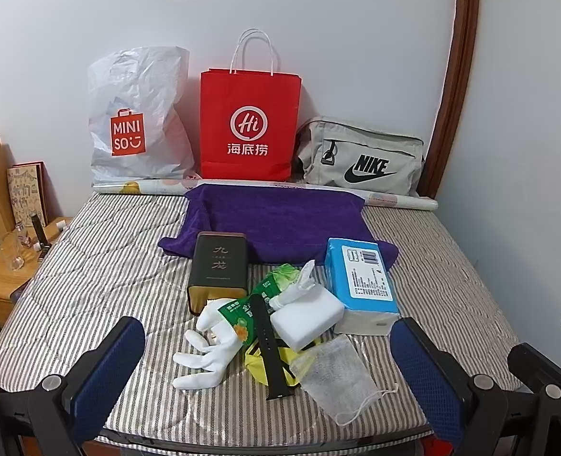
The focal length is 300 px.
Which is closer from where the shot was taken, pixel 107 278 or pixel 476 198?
pixel 107 278

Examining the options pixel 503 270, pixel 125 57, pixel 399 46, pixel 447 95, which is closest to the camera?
pixel 125 57

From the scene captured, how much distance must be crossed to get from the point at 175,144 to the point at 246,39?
1.076 ft

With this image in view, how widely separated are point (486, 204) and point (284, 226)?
1.919 feet

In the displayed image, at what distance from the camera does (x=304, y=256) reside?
501 mm

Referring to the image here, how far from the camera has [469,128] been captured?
0.72 metres

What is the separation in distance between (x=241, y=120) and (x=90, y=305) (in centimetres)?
50.3

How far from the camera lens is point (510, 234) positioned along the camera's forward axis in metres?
0.59

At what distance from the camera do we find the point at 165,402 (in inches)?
11.03

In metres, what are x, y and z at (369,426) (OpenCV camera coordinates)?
(0.111, 0.238, 0.285)

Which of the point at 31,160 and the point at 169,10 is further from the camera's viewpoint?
the point at 31,160

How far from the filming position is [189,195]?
2.010ft

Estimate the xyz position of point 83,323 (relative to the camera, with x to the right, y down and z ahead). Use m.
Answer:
(-0.286, 0.138, 0.341)

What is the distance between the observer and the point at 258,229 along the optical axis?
575 millimetres

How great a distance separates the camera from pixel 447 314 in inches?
17.71

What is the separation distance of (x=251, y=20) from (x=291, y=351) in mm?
735

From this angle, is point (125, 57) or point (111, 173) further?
point (111, 173)

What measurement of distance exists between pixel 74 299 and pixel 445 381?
48.0 cm

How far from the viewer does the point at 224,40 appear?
0.63 metres

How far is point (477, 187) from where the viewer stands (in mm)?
716

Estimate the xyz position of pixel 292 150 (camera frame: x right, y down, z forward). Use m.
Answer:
(0.031, -0.190, 0.706)

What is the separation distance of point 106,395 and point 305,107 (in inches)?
31.67

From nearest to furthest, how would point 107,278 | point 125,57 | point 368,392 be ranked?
point 368,392, point 107,278, point 125,57
